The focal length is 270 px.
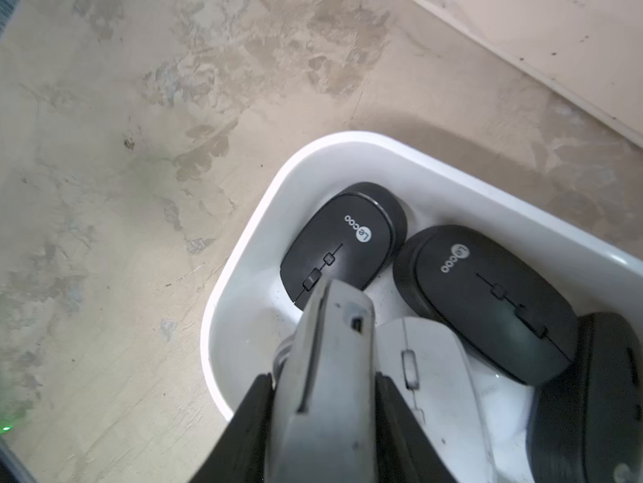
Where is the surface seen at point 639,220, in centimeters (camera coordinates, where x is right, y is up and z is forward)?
(20.6, 1.3, 17.3)

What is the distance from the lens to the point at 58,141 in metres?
0.292

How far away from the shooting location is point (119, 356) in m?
0.246

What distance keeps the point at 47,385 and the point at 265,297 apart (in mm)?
240

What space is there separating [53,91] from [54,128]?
0.141ft

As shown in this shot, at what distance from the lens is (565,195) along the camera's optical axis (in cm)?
18.4

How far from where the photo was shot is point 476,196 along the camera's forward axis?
140 mm

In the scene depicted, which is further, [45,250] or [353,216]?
[45,250]

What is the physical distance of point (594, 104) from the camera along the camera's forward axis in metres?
0.181

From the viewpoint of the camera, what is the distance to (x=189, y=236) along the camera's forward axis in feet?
0.803

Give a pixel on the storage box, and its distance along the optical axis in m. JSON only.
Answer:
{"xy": [234, 293], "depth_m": 0.165}

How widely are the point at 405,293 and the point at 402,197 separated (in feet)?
0.208

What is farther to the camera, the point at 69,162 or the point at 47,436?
the point at 69,162

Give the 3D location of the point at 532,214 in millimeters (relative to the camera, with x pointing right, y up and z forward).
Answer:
(101, 12, 129)

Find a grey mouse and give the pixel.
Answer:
[330, 333]

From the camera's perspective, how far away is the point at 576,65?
18.5cm

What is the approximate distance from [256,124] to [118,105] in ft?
0.523

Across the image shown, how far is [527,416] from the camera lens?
0.151 meters

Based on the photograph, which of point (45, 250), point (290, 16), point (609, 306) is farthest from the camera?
point (45, 250)
